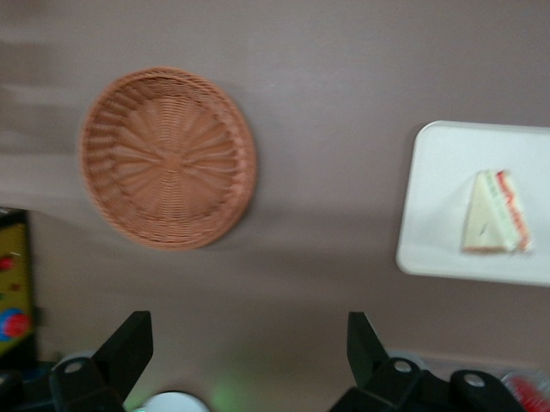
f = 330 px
### Would you say the tray at column 448, row 214 or the spot at pixel column 303, row 373 is farther from the camera?
the spot at pixel column 303, row 373

### What depth would a depth sensor at the camera report for the sandwich at column 494, row 214 in cm?
54.5 centimetres

### Let me know the depth of the basket at column 168, row 160. In cm, please.
57.8 centimetres

### Let me know the depth of the spot at pixel column 366, row 206. In cm, please.
58.4 centimetres

### How far back from the lens is the spot at pixel column 452, row 263 in cm?
59.4 centimetres

### Find the depth of the spot at pixel column 79, row 380. In cm, please.
9.8 centimetres

### Give the depth of the spot at pixel column 261, row 209 relative to the camera. In cm, please.
59.7 centimetres

